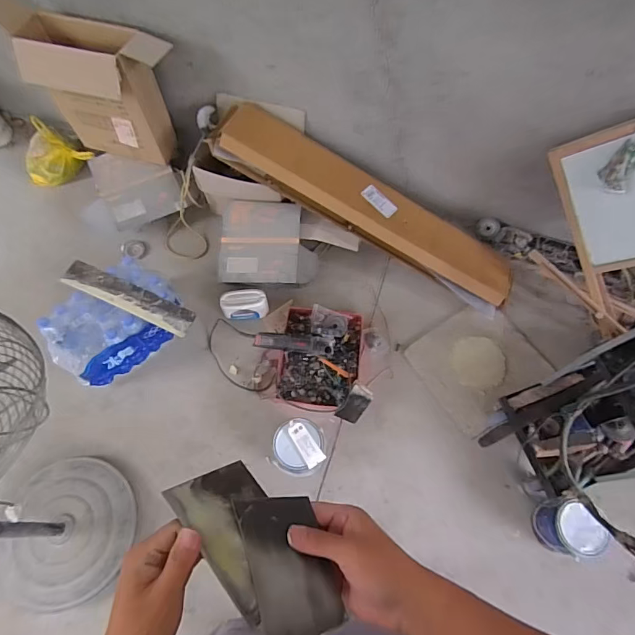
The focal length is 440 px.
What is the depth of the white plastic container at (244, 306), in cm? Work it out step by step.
Endpoints: (219, 305), (268, 303)
Real size ≈ 17.2 cm
Apparent size = √((268 − 219)² + (305 − 303)²) = 49 px
Distance from the camera = focal length × real size / apparent size = 440 × 17.2 / 49 = 154.4 cm
